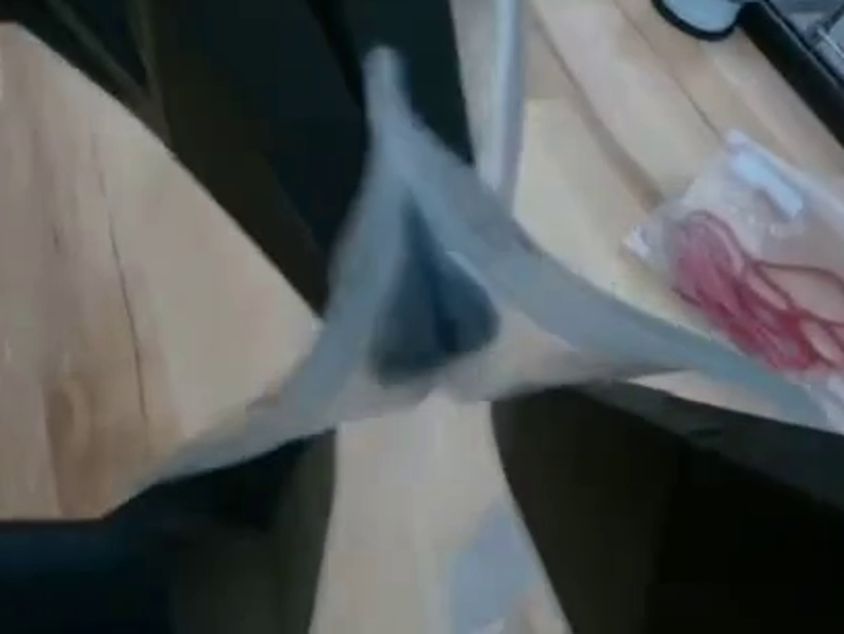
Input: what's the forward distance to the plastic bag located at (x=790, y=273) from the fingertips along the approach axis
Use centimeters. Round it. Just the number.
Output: 24
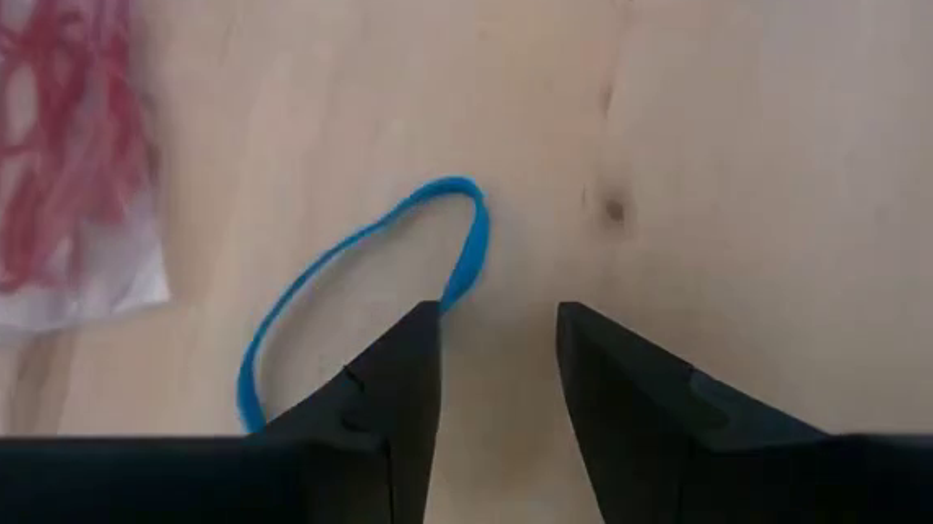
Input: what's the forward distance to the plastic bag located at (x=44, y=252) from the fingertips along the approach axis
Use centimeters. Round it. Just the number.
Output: 4
